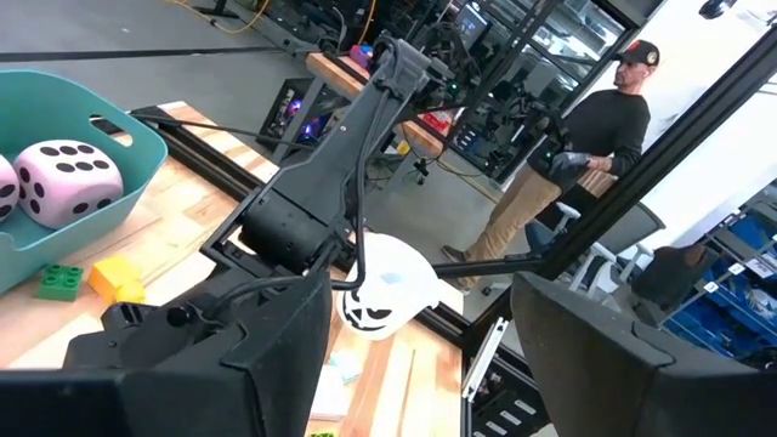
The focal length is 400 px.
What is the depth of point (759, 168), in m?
3.426
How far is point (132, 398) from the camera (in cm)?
3.5
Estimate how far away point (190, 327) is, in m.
0.229
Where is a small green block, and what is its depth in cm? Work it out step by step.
Pixel: (57, 282)
Edge pixels: (57, 300), (62, 264)
Span in pixels = sqrt((62 - 57)^2 + (300 - 264)^2) = 36 px
Actual span ≈ 3.8 cm
Depth = focal length * actual span / span in pixels = 400 * 3.8 / 36 = 42.2 cm
